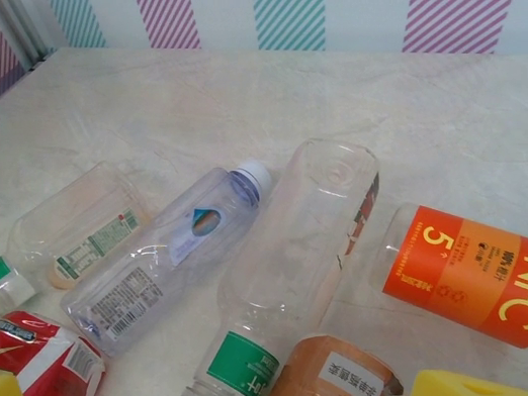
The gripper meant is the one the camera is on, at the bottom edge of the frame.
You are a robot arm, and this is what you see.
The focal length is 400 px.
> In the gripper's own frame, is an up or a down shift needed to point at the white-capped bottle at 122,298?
down
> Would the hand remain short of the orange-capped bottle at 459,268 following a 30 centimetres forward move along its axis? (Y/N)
N
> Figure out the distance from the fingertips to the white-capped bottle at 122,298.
16.6 centimetres
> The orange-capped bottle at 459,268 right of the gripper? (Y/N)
Y
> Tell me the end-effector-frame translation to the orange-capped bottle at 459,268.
right: 12.9 centimetres, down: 3.0 centimetres, forward: 11.2 centimetres
